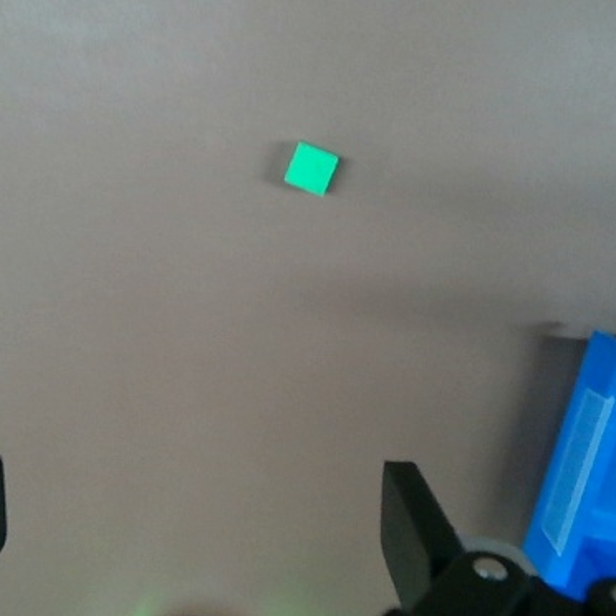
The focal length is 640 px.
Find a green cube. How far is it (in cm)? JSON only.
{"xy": [313, 168], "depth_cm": 55.2}
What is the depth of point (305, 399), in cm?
62.3
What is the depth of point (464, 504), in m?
0.63
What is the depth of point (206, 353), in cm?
62.1
